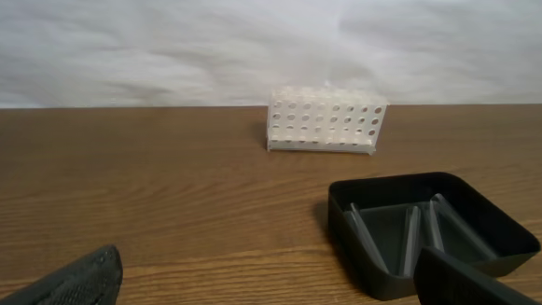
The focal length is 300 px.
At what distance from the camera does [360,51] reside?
634 millimetres

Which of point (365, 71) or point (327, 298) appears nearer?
point (327, 298)

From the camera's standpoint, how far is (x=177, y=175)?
16.33 inches

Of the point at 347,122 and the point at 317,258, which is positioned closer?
the point at 317,258

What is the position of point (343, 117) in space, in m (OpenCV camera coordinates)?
(0.116, -0.055, 0.488)

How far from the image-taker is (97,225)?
1.071 ft

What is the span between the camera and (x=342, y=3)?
57.5cm

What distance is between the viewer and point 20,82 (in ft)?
1.72

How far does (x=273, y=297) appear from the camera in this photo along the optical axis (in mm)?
273

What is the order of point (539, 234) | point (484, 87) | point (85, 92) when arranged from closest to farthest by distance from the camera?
point (539, 234), point (85, 92), point (484, 87)

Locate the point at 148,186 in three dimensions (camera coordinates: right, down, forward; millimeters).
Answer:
(-160, 44, 391)

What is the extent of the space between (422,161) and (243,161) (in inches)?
11.66

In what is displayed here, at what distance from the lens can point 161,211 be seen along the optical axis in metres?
0.35

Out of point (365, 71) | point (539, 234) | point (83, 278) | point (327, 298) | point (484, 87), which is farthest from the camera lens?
point (484, 87)

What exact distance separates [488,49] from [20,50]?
943 millimetres

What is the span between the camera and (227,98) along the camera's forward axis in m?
0.63

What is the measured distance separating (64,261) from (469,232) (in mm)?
439

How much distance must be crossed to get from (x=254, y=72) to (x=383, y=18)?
0.28m

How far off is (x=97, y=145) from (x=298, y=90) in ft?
1.07

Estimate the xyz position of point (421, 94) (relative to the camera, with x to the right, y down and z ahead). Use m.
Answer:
(0.357, -0.137, 0.722)

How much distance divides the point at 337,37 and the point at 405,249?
43.5 cm

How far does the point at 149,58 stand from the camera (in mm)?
552

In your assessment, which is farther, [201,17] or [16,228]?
[201,17]
